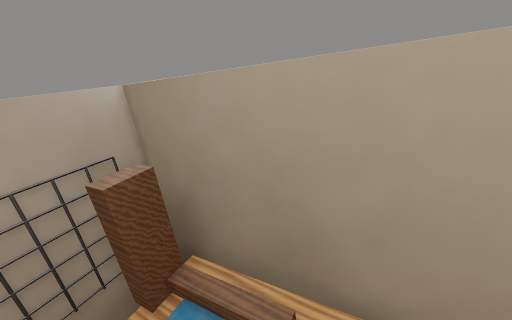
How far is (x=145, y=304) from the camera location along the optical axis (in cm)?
121.4

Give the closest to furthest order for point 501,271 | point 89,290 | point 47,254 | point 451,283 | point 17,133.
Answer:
point 501,271
point 451,283
point 17,133
point 47,254
point 89,290

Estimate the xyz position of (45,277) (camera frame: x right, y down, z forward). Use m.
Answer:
(-1.065, 0.594, 1.171)

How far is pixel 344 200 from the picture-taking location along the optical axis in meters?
0.989

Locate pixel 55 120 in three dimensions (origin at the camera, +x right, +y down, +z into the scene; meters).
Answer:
(-1.005, -0.198, 1.161)

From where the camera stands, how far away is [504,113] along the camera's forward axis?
2.138ft

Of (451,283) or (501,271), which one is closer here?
(501,271)

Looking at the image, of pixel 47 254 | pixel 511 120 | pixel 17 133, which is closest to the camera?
pixel 511 120

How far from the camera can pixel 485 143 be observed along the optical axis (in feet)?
2.282

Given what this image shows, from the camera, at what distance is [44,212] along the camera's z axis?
3.755 ft

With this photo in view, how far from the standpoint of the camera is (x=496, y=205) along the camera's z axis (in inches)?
29.07

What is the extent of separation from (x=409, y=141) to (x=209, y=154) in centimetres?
92.4

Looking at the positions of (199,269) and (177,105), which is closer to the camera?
(177,105)

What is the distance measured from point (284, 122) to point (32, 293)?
146.8 cm

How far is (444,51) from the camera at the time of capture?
665 mm

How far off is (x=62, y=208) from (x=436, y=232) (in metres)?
1.717

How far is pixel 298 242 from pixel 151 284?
2.583ft

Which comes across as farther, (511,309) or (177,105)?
(177,105)

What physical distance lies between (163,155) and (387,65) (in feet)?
4.234

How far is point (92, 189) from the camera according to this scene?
39.33 inches

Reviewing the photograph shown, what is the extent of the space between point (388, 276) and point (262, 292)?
625 millimetres

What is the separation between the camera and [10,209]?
1044mm

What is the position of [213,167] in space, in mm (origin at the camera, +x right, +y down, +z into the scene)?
(-239, 42, 1305)
